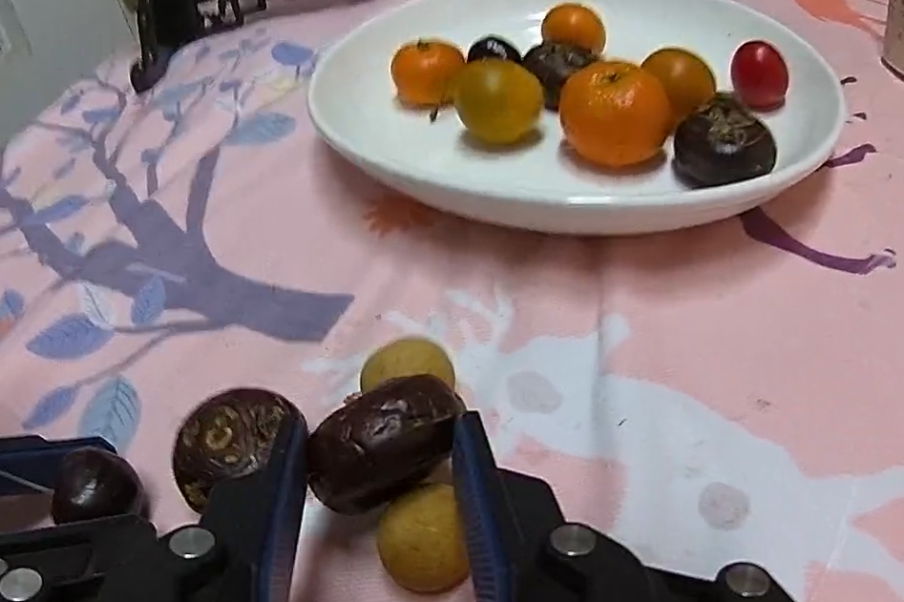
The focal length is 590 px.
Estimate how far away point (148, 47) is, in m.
0.454
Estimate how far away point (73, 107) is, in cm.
45.9
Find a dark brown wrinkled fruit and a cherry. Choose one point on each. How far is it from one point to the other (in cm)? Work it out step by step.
Dark brown wrinkled fruit: at (382, 441), depth ≈ 12.1 cm
Cherry: at (96, 487), depth ≈ 14.6 cm
Gap in the image plane ≈ 8.5 cm
Depth gap = 14.6 - 12.1 = 2.5 cm
Total distance = sqrt(gap in the image plane^2 + depth gap^2) = sqrt(8.5^2 + 2.5^2) = 8.9 cm
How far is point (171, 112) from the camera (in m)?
0.388
